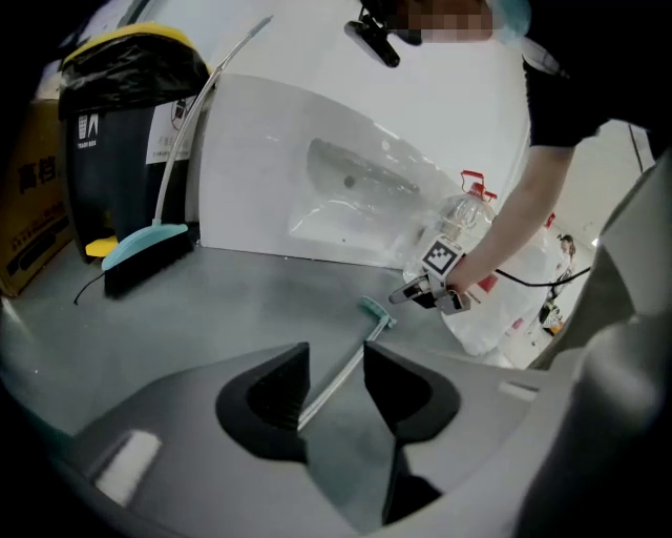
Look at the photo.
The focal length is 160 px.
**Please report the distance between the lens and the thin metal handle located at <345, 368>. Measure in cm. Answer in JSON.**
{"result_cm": 27.1}

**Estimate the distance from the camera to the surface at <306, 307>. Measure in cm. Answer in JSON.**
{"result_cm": 37.9}

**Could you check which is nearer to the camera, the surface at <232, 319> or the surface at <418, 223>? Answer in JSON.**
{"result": "surface at <232, 319>"}

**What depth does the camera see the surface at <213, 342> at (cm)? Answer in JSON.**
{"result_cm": 22.4}

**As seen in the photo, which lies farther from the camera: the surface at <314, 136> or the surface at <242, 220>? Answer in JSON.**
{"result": "surface at <242, 220>"}

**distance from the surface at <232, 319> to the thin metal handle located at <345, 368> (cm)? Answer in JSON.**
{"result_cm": 24.3}

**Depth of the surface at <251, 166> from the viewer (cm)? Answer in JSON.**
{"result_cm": 34.5}

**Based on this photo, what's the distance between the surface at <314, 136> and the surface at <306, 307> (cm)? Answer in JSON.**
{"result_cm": 44.5}

